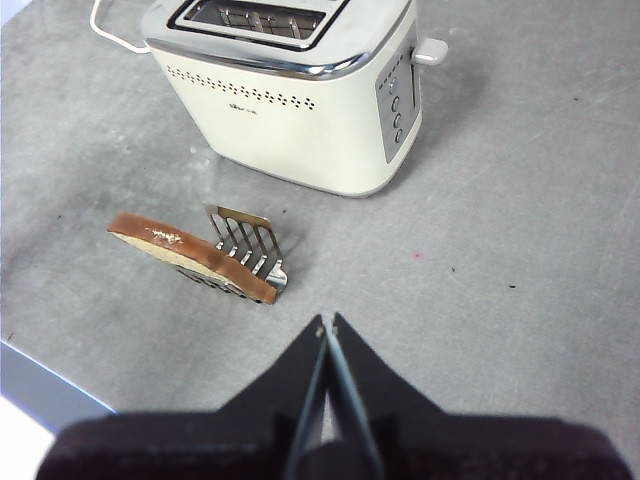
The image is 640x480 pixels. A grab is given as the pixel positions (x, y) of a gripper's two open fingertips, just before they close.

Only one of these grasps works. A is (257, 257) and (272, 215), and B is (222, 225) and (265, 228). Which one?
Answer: A

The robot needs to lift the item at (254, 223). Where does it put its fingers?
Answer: [[230, 245], [255, 208]]

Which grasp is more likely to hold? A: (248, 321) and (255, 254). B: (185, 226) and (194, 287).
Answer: B

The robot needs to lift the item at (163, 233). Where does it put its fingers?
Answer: [[168, 294], [179, 212]]

